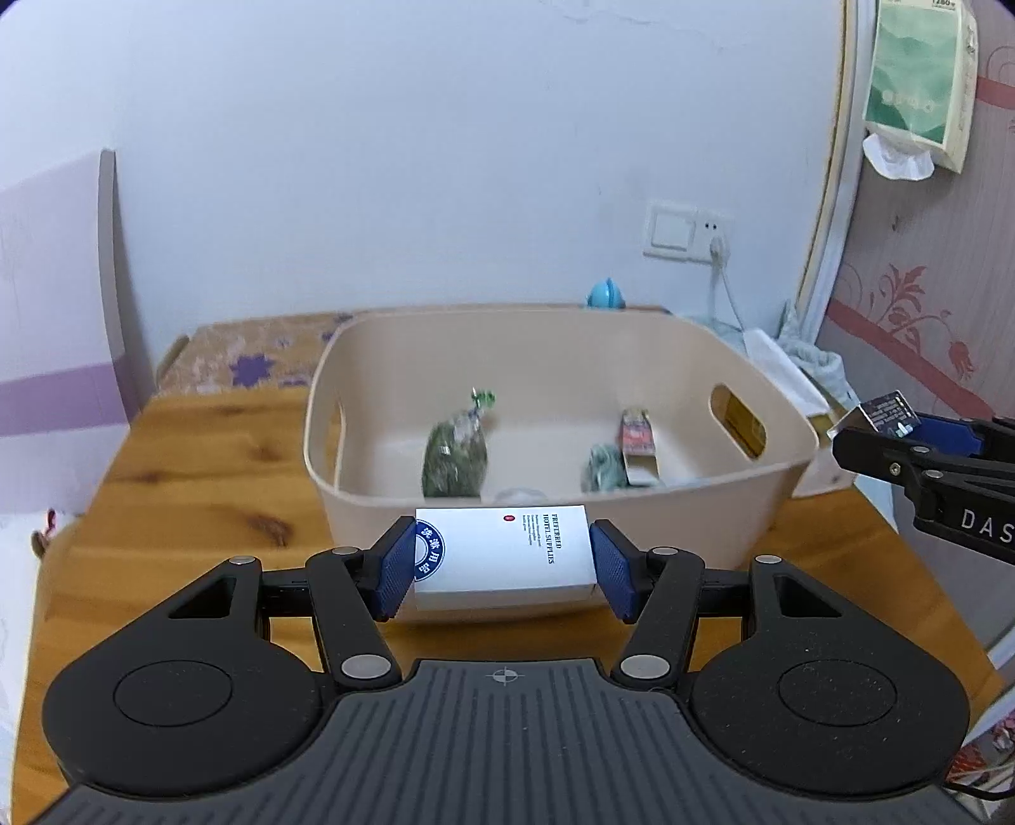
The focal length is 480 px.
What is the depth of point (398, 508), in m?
0.186
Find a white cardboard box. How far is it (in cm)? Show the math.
Location: (477, 556)
Endpoints: (503, 508), (505, 606)
Size in pixels = sqrt((505 - 503)^2 + (606 - 508)^2) = 98 px
Actual size: about 3.1 cm
Depth = focal length * actual size / size in pixels = 480 * 3.1 / 98 = 15.2 cm
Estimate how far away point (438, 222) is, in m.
0.603
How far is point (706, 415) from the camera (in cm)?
37.6
